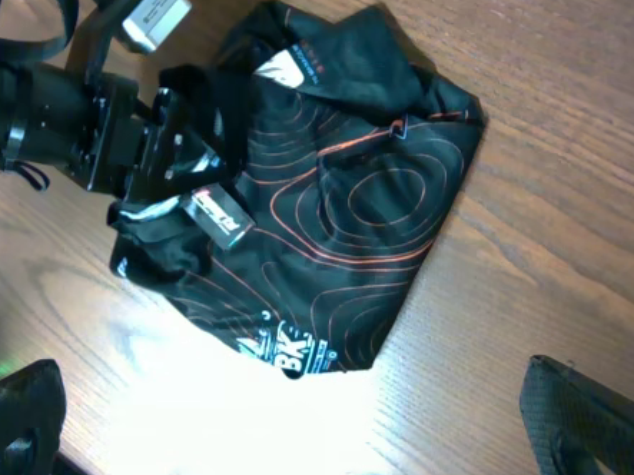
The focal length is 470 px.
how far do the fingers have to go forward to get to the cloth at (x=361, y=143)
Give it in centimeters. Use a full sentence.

In the pointing direction, the distance still to close between the jaws and the cloth is 24.0 cm.

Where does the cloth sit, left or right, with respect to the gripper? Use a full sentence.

To center on the cloth, the arm must translate right.

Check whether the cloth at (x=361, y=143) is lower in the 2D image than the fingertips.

No.

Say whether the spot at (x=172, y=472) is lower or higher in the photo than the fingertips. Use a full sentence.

The spot at (x=172, y=472) is lower in the photo.

